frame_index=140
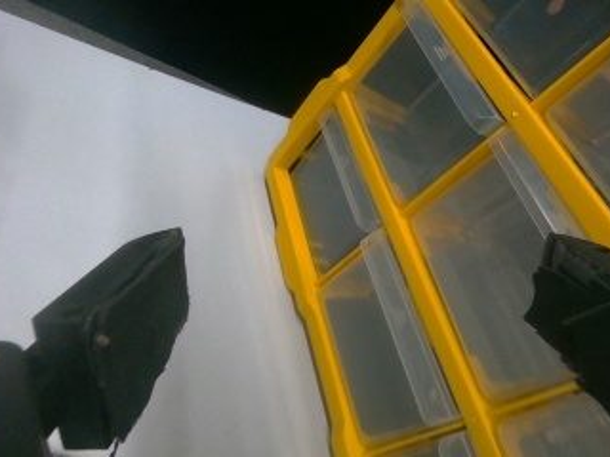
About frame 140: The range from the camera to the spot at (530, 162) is 19.5 cm.
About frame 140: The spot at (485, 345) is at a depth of 20.8 cm.
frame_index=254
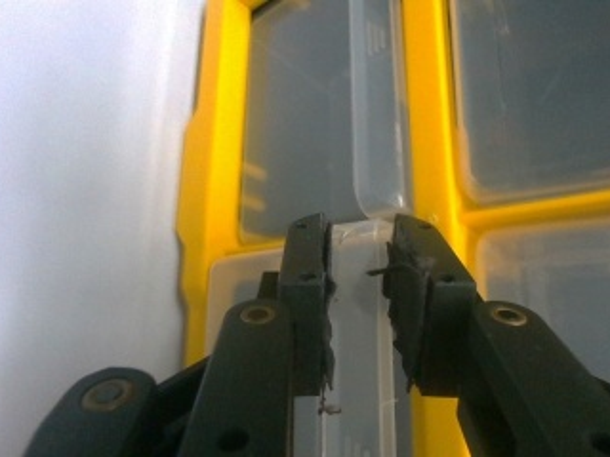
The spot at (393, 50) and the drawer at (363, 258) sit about 7.4 cm from each other.
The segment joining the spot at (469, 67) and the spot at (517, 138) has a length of 2.8 cm.
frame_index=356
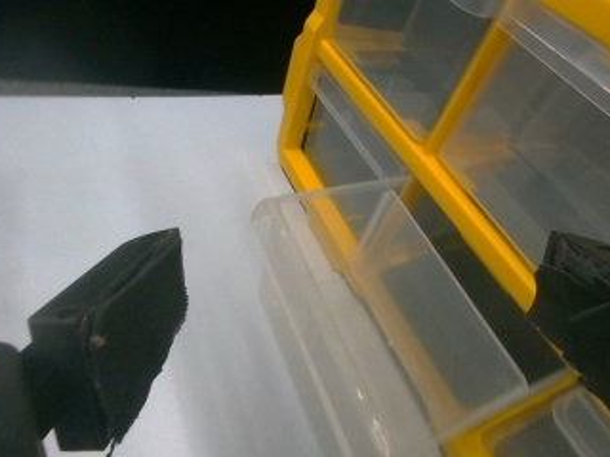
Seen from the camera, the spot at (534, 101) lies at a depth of 16.3 cm.
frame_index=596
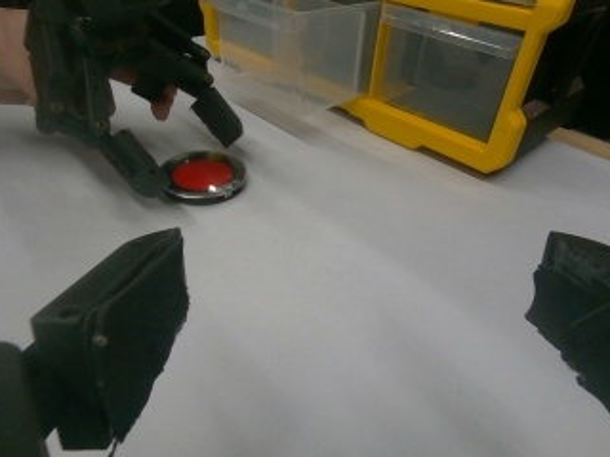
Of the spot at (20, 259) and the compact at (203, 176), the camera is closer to the spot at (20, 259).
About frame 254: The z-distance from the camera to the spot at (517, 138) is 11.0 cm.
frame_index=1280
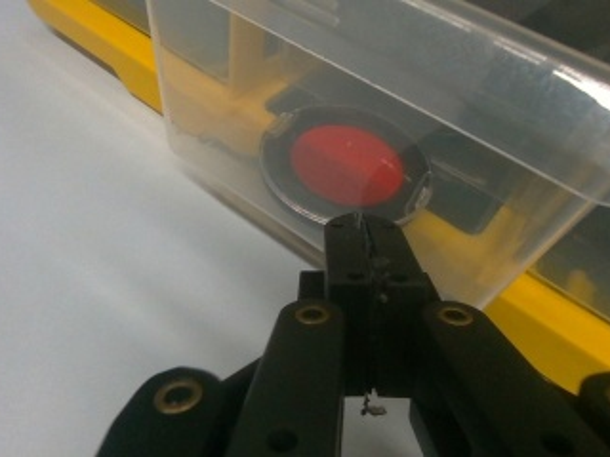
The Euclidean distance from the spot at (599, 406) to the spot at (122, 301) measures 13.1 cm.
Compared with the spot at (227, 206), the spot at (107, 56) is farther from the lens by 2.6 cm.
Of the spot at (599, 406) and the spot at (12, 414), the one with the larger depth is the spot at (12, 414).
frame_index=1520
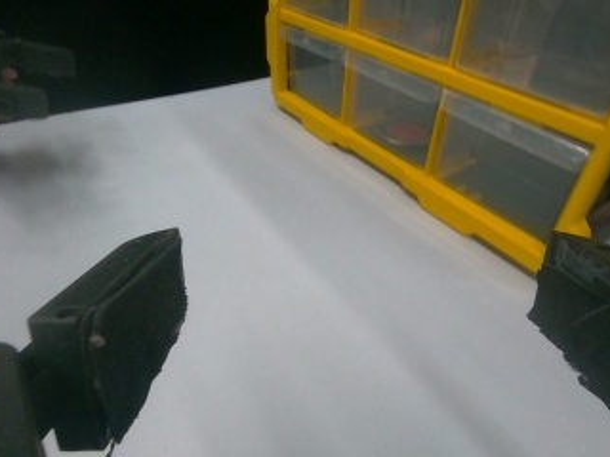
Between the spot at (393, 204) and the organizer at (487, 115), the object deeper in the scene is the spot at (393, 204).
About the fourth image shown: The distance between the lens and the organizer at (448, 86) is 32.1 cm.
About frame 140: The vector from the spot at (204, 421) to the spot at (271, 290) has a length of 11.1 cm.
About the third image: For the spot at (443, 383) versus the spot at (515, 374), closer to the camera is the spot at (515, 374).
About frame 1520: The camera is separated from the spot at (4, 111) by 30.7 cm.
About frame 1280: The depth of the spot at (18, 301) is 13.4 cm.
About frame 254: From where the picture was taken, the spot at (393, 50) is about 13.3 cm away.
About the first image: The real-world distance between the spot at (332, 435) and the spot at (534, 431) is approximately 13.2 cm.
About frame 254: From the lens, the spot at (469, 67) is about 12.2 cm away.
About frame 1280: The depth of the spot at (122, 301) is 13.9 cm.
